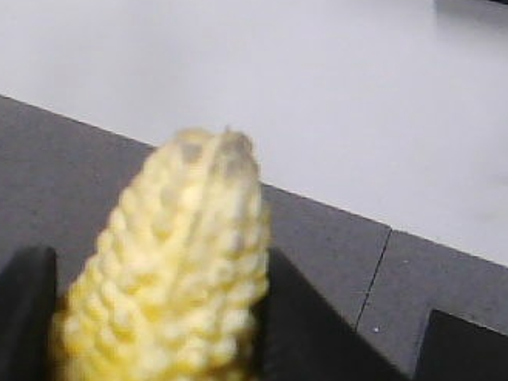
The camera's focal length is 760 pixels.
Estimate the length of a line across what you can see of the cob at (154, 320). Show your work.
Physical span ≈ 2.5 cm
Edge pixels: (54, 315), (254, 325)
Apparent span = √((254 - 54)² + (325 - 315)²) = 200 px
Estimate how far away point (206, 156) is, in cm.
10.1
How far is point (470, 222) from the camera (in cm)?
82.5
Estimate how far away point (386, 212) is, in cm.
86.7
